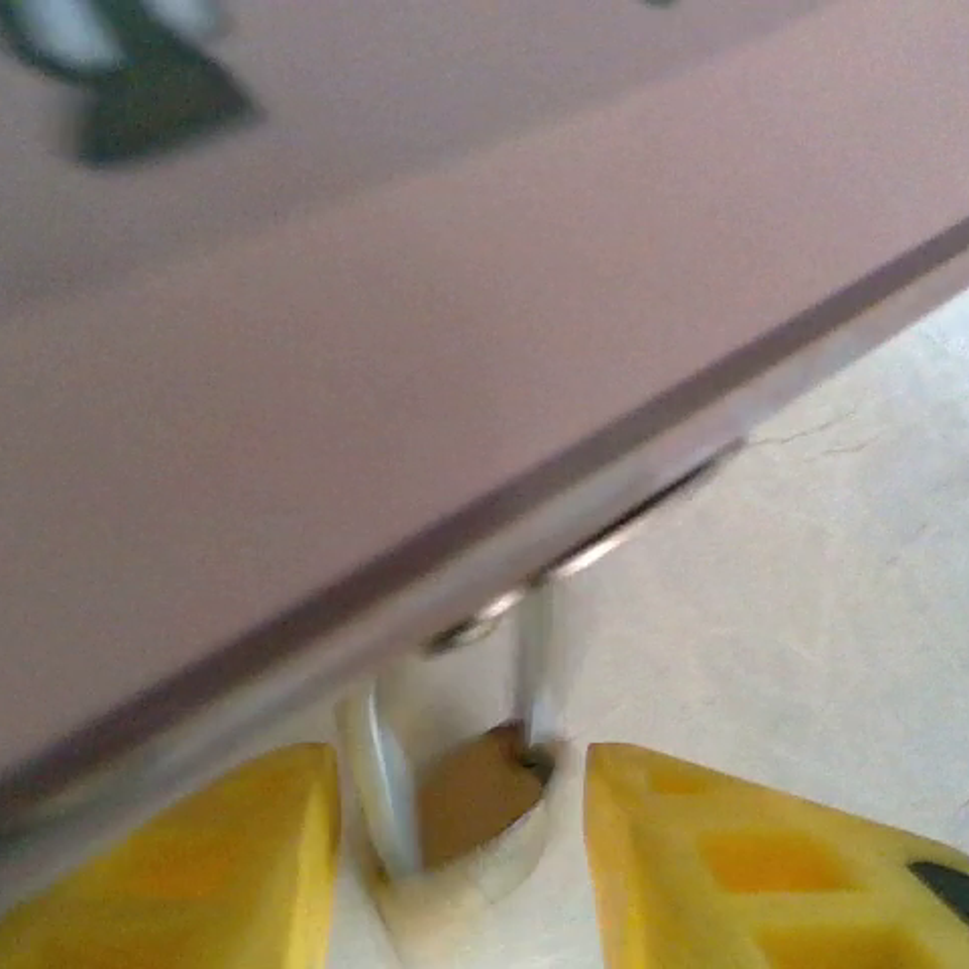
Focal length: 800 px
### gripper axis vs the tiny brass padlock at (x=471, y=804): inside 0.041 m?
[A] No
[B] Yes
[B]

